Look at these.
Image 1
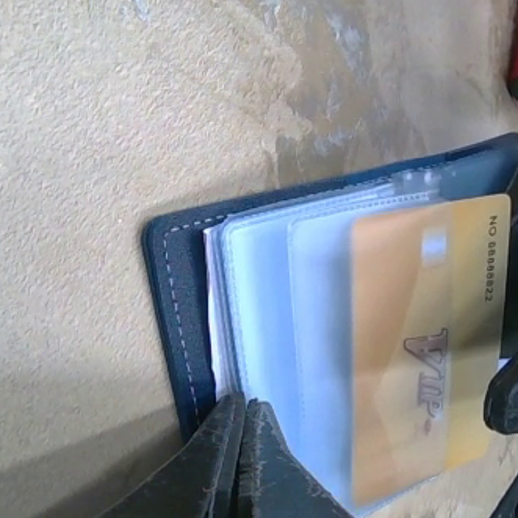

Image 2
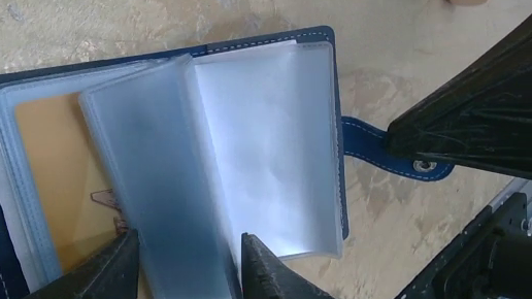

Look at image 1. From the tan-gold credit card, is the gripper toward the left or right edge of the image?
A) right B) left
B
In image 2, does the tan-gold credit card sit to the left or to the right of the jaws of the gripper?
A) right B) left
B
